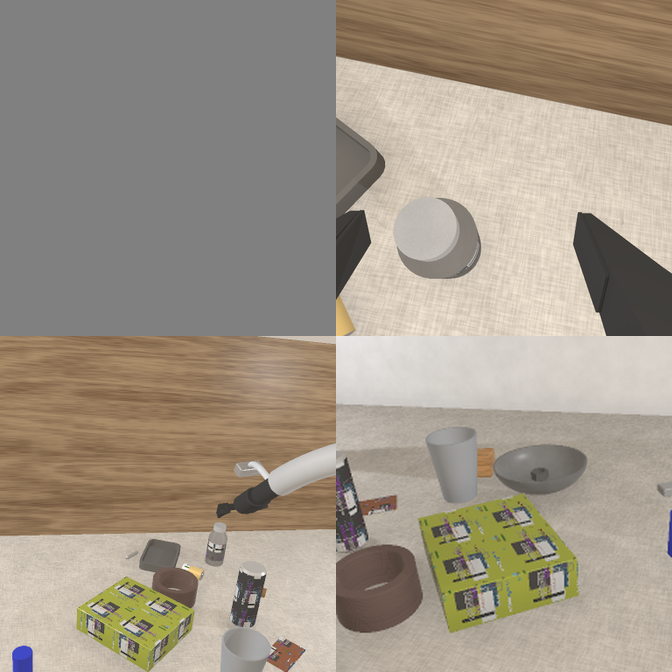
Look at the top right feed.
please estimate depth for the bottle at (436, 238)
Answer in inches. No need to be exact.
5

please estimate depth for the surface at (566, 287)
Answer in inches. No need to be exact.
9

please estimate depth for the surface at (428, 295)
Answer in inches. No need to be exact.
9

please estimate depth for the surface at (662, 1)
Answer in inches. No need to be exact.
11

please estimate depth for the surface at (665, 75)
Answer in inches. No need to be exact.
15

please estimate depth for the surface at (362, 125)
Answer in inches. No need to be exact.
11

